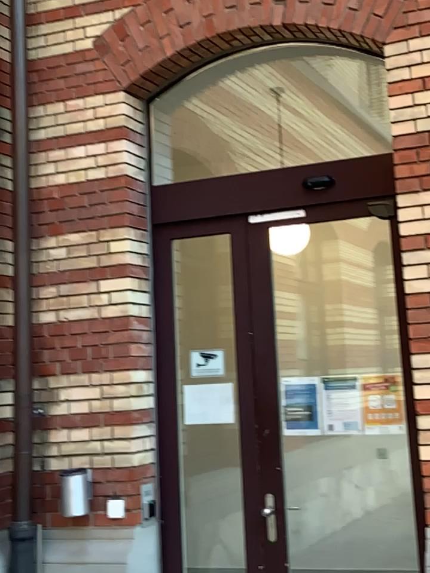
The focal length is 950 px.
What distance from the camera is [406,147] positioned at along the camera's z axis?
4.63 meters

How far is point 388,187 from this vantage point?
4.69 metres

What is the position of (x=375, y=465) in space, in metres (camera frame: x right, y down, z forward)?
(0.82, 0.91, 4.96)

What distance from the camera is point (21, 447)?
5025 millimetres

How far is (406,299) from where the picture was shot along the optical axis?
15.0 ft

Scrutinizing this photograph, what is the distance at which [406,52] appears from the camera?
15.2ft

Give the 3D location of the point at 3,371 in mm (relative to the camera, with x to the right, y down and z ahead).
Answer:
(-1090, 430, 5054)

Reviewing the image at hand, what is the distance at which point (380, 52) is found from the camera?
4732 mm

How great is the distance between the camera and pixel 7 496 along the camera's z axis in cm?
496

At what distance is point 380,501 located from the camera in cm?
497

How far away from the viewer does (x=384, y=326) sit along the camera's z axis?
496 cm
